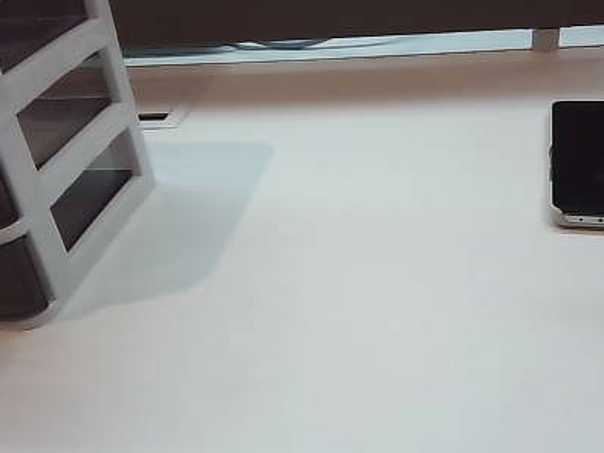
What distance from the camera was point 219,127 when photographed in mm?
557

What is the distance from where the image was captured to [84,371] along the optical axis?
326 mm

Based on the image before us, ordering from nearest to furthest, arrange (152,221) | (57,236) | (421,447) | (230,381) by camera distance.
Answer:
(421,447), (230,381), (57,236), (152,221)

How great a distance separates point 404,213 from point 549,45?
29.8 cm

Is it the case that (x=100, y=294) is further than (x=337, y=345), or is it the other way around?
(x=100, y=294)

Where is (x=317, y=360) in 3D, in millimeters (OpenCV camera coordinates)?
(7, 61, 315)

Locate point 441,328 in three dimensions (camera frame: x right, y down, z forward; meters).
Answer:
(0.066, 0.048, 0.325)

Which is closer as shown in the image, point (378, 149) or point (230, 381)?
point (230, 381)

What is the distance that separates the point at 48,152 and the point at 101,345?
105 millimetres

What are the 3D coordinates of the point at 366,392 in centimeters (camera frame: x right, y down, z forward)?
(2.7, 7.1, 29.3)

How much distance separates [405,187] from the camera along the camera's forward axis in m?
0.444

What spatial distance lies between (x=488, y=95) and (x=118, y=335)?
35.8 centimetres

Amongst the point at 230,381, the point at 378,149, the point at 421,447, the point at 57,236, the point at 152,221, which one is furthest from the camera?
the point at 378,149

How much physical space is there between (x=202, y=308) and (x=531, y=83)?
1.178 feet

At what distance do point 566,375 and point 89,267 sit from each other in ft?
0.847

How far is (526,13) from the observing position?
58.8 centimetres

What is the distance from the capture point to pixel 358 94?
0.590 metres

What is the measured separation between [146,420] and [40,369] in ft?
0.225

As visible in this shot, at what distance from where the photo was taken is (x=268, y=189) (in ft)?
1.512

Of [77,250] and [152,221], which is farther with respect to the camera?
[152,221]

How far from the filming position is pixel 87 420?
0.298 m

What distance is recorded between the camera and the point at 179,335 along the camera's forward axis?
1.115 feet

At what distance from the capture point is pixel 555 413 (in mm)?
272
